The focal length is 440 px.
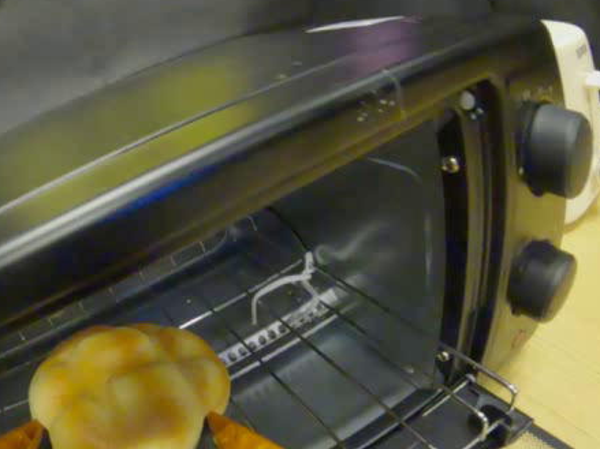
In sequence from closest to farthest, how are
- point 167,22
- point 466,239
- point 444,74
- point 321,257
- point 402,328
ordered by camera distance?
point 444,74
point 466,239
point 402,328
point 321,257
point 167,22

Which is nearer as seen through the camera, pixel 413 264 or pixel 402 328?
pixel 413 264

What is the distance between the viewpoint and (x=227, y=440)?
11.2cm

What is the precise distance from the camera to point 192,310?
24.3 centimetres

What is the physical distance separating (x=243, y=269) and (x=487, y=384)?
161 millimetres

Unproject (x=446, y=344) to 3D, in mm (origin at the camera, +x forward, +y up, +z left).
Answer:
(171, -54, -66)

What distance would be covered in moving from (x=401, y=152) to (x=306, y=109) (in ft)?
0.26

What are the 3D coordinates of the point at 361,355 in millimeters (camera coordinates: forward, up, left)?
(204, -70, -34)

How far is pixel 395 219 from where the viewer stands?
6.48 inches

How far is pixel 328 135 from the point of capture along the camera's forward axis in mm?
78

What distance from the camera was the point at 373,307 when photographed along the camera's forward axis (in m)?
0.20

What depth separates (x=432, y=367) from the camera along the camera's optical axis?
0.18 metres

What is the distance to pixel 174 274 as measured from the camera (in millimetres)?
274

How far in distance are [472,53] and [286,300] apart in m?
0.18

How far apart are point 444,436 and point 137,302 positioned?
201mm

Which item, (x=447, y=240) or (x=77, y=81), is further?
(x=77, y=81)

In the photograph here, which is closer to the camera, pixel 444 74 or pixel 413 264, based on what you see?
pixel 444 74

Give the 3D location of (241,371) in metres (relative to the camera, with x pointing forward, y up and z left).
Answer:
(0.203, -0.082, 0.025)

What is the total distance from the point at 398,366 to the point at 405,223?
0.09 m

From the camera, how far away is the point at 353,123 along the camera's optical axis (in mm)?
81

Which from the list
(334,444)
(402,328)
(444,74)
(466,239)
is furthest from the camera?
(402,328)

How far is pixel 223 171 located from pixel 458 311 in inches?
4.95

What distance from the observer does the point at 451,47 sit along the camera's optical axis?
0.316 feet
